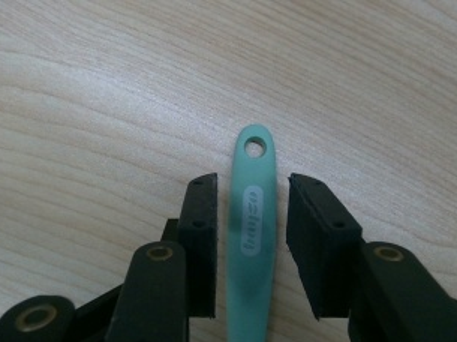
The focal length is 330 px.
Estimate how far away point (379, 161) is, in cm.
12.4
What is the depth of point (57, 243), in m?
0.124
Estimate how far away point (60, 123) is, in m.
0.126
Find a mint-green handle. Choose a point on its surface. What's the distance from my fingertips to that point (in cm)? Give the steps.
Where the fingertips would meet: pixel (251, 198), depth ≈ 11.2 cm
Mint-green handle: pixel (253, 183), depth ≈ 9.8 cm
Forward = object depth - fingertip depth = 9.8 - 11.2 = -1.4 cm
Right of the fingertips ≈ 0.0 cm
Down from the fingertips ≈ -0.5 cm
Distance = sqrt(forward^2 + right^2 + down^2) = sqrt((-1.4)^2 + 0.0^2 + (-0.5)^2) = 1.5 cm
